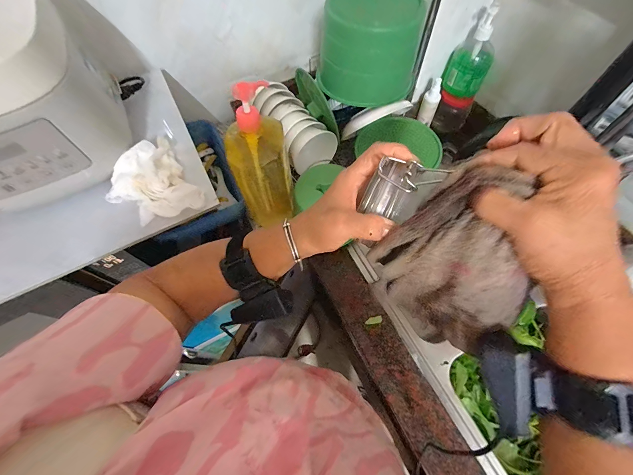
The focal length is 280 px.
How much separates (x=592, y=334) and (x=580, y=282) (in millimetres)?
33

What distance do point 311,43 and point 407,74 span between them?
0.32 m

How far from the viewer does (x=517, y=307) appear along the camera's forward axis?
0.22 meters

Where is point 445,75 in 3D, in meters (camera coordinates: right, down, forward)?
(0.305, -0.382, 0.661)

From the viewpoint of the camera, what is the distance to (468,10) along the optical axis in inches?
22.38

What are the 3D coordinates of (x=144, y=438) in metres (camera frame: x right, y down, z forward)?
(-0.099, 0.116, 0.161)

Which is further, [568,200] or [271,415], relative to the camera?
[271,415]

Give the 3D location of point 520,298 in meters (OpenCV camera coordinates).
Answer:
(0.161, 0.048, 0.221)

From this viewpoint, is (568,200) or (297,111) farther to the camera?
(297,111)

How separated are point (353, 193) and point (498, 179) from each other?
11.6 cm

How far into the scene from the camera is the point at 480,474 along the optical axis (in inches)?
17.31

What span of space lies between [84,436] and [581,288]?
0.31 m

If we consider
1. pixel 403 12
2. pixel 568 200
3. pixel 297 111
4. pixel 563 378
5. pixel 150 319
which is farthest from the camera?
pixel 297 111

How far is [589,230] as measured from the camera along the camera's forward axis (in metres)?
0.17

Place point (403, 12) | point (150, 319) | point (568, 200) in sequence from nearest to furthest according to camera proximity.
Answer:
point (568, 200)
point (150, 319)
point (403, 12)

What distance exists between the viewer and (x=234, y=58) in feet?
2.27

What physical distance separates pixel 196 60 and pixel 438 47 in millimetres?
549

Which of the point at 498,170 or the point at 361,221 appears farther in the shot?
the point at 361,221

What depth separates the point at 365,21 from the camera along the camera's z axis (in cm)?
49.4

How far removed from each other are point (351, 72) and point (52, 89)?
46.3 cm

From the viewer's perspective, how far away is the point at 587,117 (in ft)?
1.32

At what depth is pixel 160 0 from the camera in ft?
1.74

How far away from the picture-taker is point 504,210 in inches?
7.25
